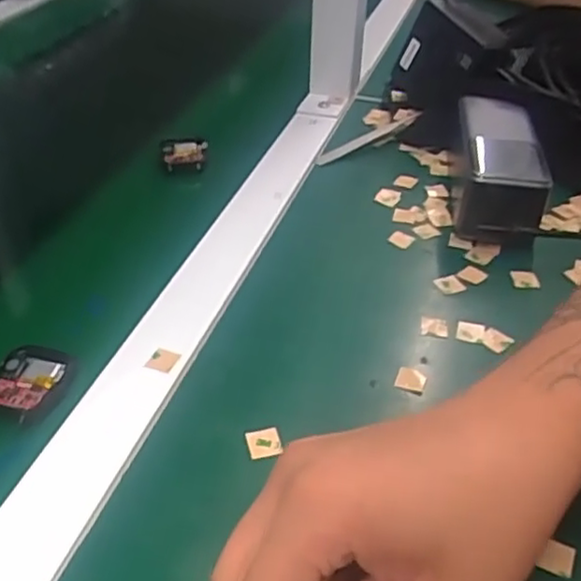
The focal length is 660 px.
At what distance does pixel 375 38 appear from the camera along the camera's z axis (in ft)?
2.916

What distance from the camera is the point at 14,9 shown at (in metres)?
0.882

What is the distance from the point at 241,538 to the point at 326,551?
4.3 centimetres

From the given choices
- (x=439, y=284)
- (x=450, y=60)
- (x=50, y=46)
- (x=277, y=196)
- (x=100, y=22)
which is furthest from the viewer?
(x=100, y=22)

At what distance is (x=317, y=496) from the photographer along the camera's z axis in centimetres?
19.7

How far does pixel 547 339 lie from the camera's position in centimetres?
27.4

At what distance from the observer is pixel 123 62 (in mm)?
1194

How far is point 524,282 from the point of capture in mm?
420

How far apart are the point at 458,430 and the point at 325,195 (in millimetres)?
288

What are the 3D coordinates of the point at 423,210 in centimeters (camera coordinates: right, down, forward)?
(9.6, -5.8, 48.1)

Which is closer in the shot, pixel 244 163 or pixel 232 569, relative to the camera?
pixel 232 569

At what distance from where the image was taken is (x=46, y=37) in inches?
38.00

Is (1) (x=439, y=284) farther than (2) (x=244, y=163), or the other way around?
(2) (x=244, y=163)

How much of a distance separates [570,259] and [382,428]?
26.5 cm

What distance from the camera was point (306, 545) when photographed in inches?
7.74

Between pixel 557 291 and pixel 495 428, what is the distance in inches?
8.76

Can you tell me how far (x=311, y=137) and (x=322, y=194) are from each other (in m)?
0.115

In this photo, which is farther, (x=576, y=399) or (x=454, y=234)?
(x=454, y=234)

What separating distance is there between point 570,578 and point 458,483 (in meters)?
0.101

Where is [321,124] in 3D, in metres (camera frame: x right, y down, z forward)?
(0.028, -0.148, 0.597)

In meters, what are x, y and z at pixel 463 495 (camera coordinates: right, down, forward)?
(0.054, 0.064, 0.207)

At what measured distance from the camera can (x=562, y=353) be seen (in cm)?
25.7

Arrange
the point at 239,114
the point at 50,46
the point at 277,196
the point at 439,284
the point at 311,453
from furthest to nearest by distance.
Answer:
1. the point at 239,114
2. the point at 50,46
3. the point at 277,196
4. the point at 439,284
5. the point at 311,453
